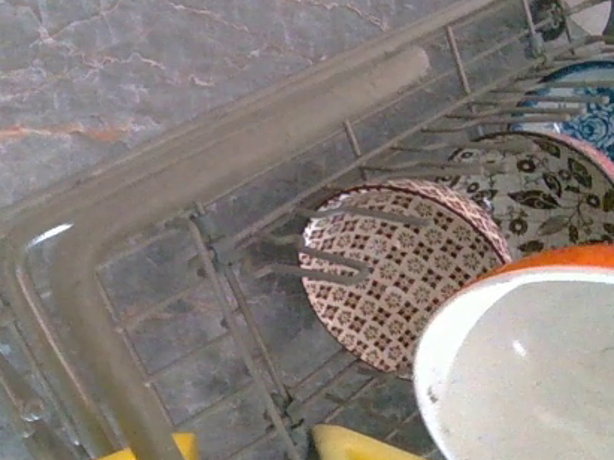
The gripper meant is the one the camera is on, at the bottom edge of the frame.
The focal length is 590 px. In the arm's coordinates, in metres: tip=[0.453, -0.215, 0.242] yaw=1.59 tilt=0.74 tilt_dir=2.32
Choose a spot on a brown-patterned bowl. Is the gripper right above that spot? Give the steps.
Brown-patterned bowl: at (396, 272)
Spot straight below the gripper: (1, 323)
Offset right in the image ≈ 0.190 m
Offset up in the image ≈ 0.020 m
Image right, in the arm's axes = (cos(yaw), sin(yaw)) = (cos(1.59), sin(1.59)) = (-0.019, 1.000)
Image up, in the arm's axes = (-sin(yaw), cos(yaw)) = (-1.000, -0.019)
Move = offset right × image right + offset up × image up = 0.190 × (-0.019, 1.000) + 0.020 × (-1.000, -0.019) = (-0.024, 0.190) m
New position = tip + move = (0.453, -0.215) + (-0.024, 0.190) = (0.429, -0.025) m
Distance to move = √((-0.024)² + 0.190²) = 0.192 m
Lined up (within 0.02 m)? 0.192 ≥ 0.02, so no
